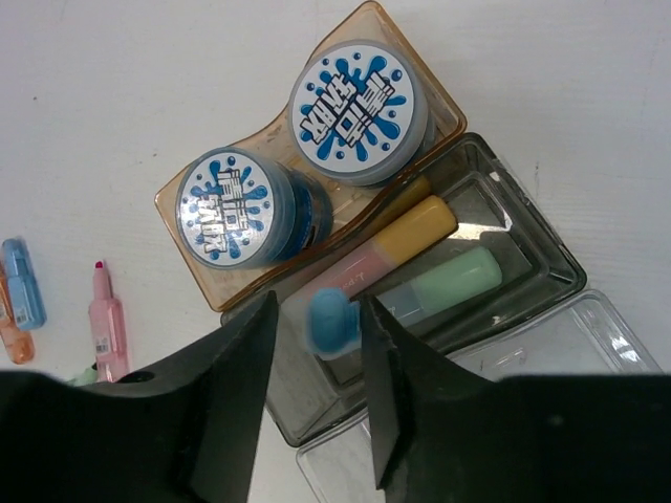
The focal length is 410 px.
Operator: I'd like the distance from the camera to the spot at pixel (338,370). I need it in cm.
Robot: Roughly 25.7 centimetres.
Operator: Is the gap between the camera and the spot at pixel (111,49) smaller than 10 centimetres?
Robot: no
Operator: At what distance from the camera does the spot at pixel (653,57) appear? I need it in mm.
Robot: That's 206 millimetres.
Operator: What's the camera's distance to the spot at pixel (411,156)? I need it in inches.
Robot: Maybe 7.3 inches.
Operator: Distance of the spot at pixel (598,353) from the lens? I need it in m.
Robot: It's 0.215 metres away.
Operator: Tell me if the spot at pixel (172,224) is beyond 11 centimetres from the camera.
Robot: yes
